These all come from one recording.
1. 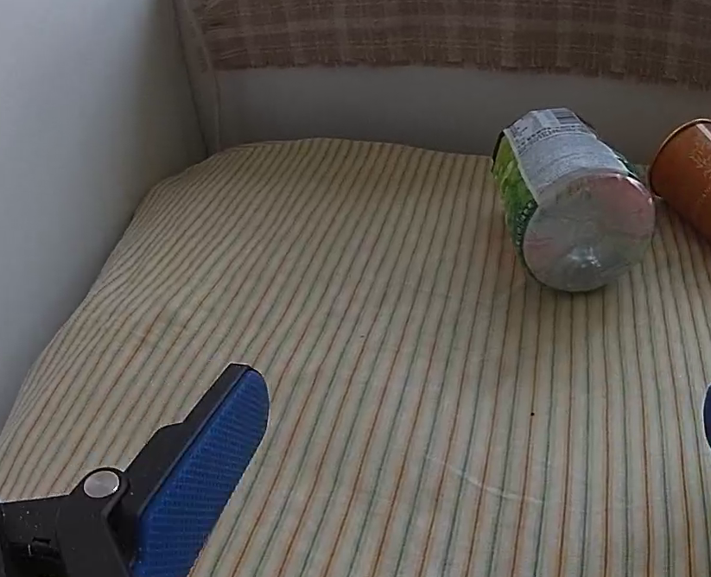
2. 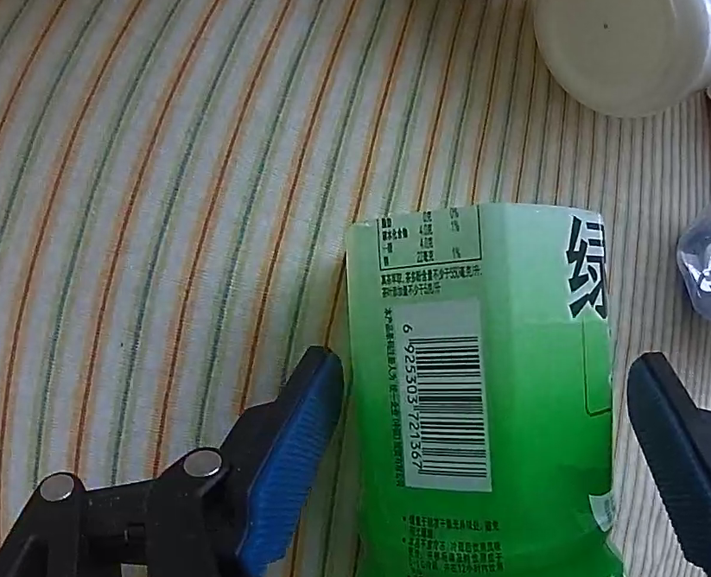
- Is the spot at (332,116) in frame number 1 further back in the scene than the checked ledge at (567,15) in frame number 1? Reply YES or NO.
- YES
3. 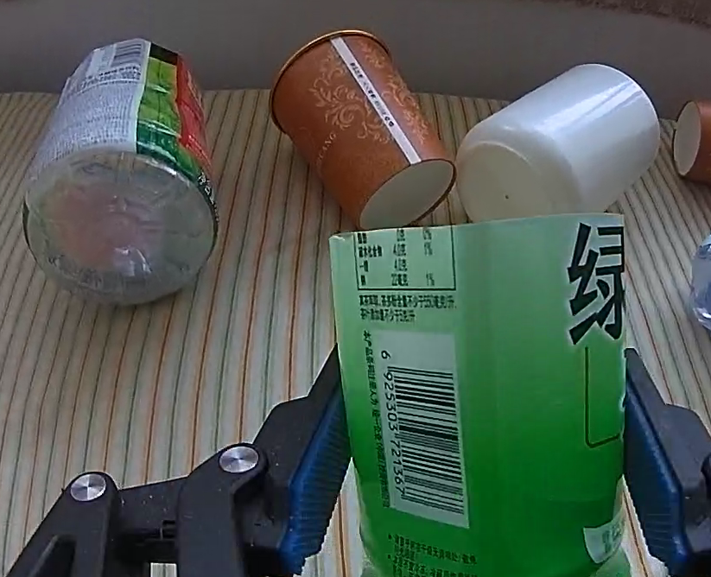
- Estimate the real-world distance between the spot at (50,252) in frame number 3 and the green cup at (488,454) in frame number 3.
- Estimated: 7.1 inches.
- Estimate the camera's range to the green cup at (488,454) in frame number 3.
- The camera is 3.2 inches from the green cup at (488,454) in frame number 3.
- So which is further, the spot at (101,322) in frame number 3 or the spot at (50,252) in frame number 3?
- That's the spot at (101,322) in frame number 3.
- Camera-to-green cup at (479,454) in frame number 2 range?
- Its depth is about 3.5 inches.
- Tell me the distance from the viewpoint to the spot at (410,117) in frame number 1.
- Close to 18.3 inches.
